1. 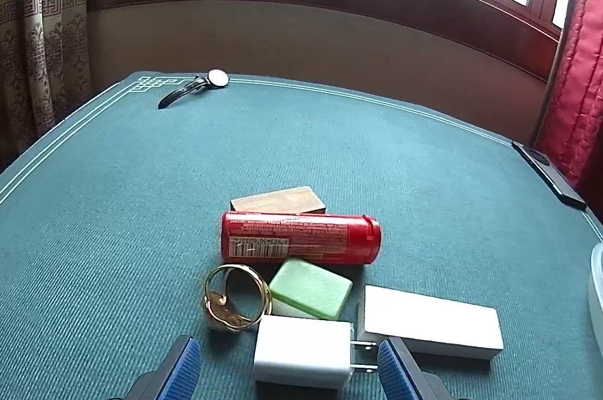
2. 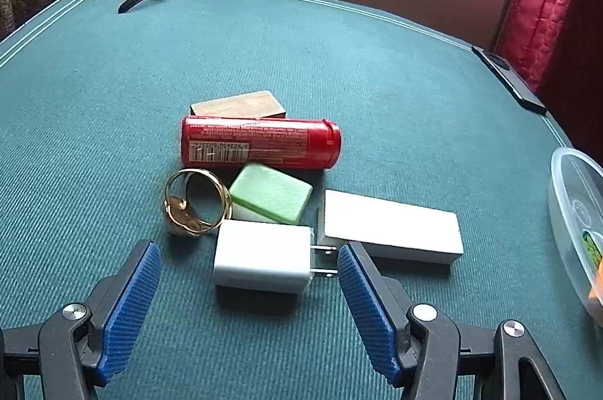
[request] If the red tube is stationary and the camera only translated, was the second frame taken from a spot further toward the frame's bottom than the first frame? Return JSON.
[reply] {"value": "yes"}
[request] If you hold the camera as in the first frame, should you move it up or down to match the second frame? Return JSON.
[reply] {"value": "down"}
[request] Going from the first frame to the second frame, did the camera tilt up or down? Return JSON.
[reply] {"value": "down"}
